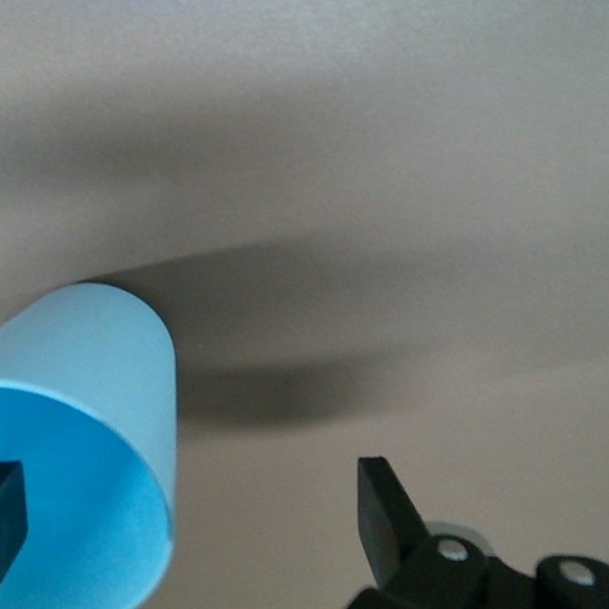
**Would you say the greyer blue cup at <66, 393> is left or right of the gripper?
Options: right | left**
left

